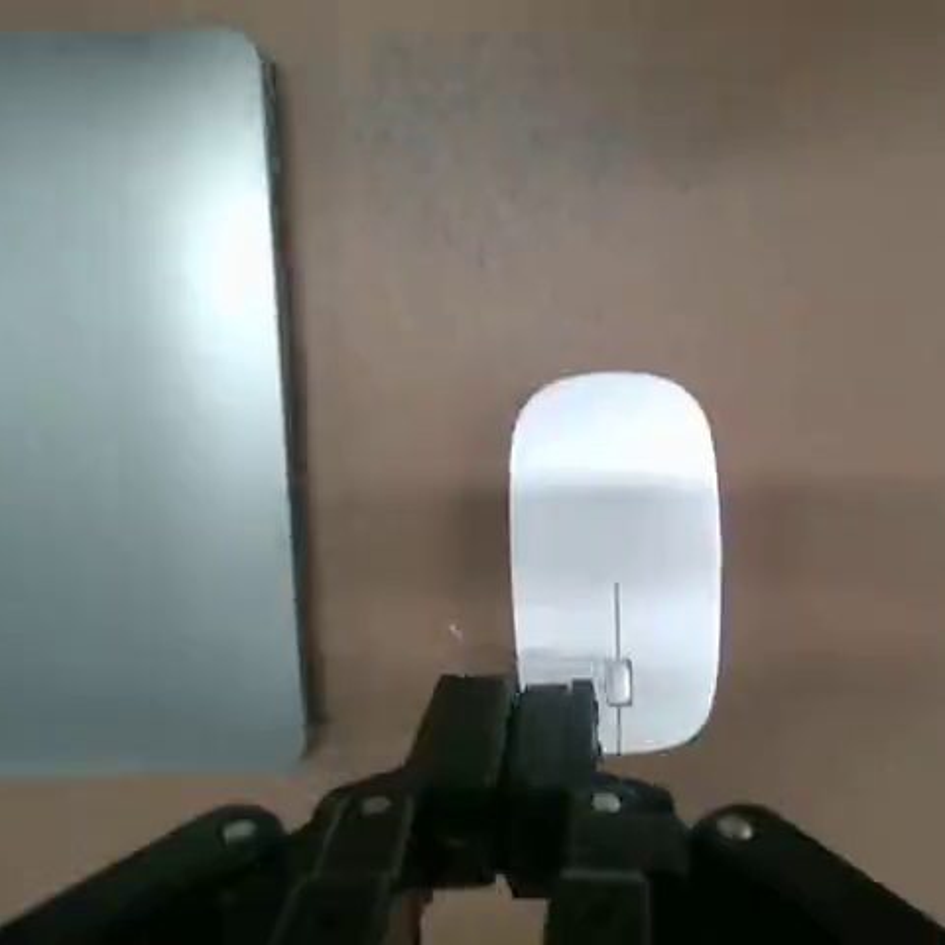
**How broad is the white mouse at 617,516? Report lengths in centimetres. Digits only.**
5.9

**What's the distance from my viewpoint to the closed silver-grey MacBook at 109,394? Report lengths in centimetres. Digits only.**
21.6

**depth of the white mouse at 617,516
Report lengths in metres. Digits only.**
0.213

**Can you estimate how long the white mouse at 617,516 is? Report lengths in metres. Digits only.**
0.110

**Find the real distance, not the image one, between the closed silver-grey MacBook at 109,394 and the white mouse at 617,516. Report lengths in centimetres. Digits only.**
14.9

